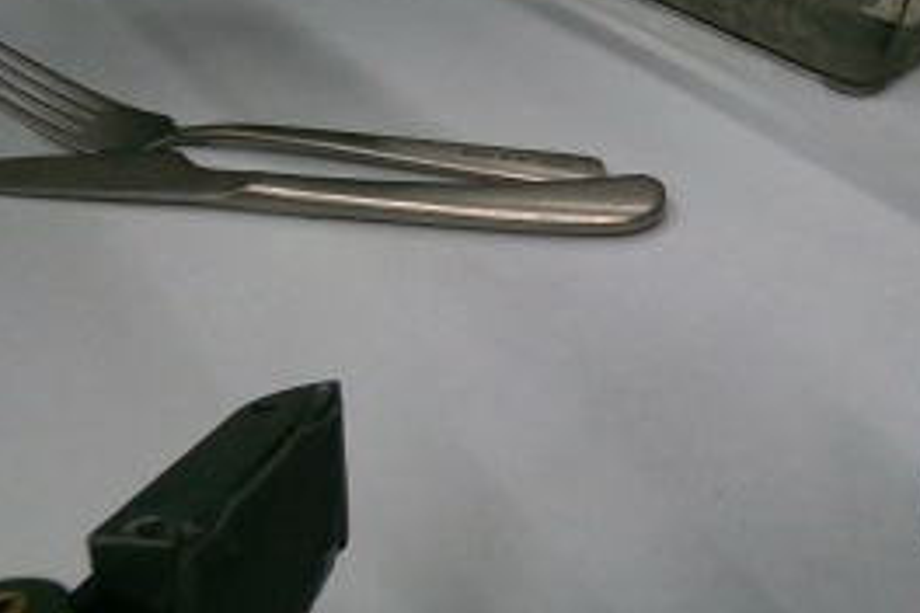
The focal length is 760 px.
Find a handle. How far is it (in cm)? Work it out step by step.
Location: (566, 207)
Opposite edges: (231, 205), (663, 205)
Size in pixels = 663 - 231 = 432 px
Physical size: about 11.2 cm
Depth = focal length * physical size / size in pixels = 760 * 11.2 / 432 = 19.7 cm
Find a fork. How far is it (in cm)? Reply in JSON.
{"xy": [88, 123], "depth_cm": 22.8}
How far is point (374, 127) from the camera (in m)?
0.221
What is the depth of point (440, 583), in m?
0.130
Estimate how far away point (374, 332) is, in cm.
16.9
